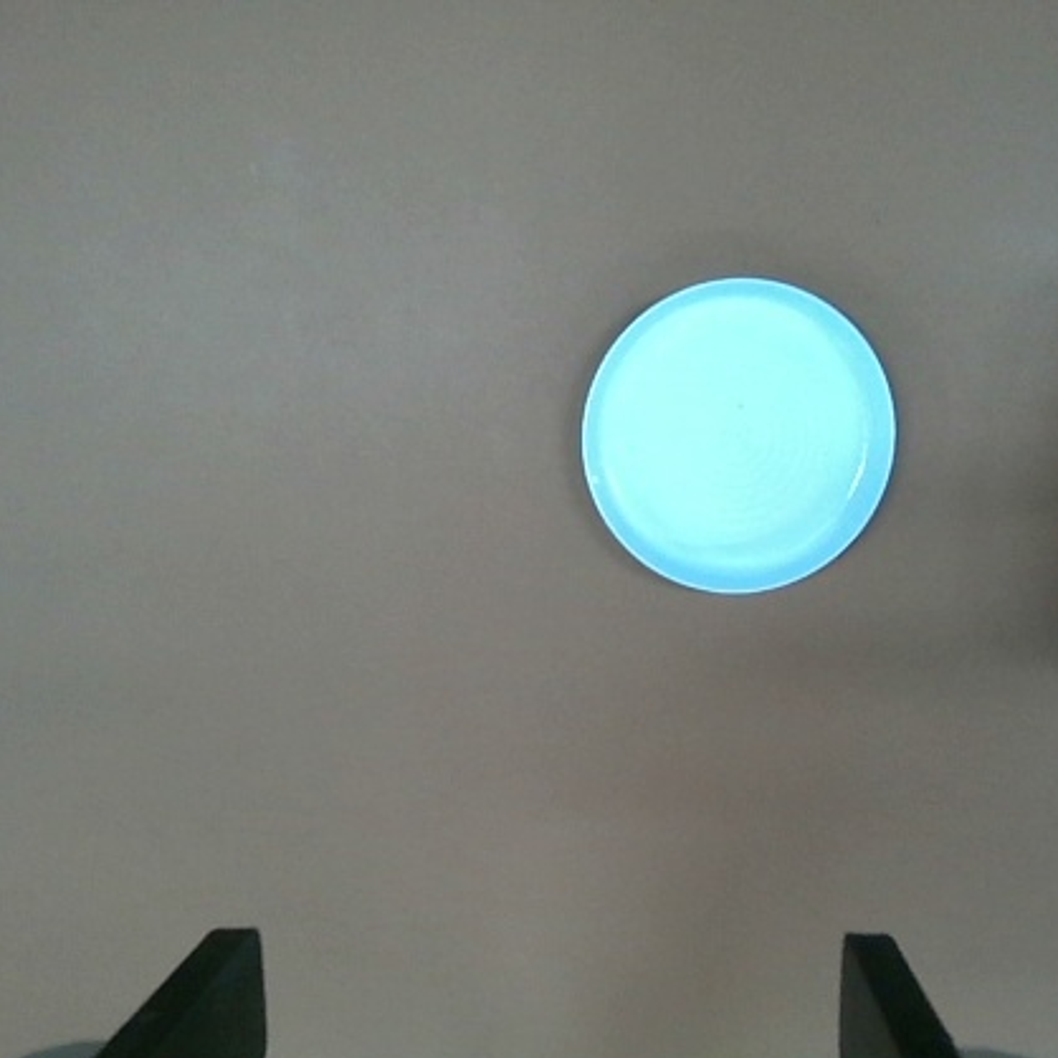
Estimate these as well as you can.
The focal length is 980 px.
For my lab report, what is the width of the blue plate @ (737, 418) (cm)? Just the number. 18.6
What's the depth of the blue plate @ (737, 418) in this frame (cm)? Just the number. 59.5
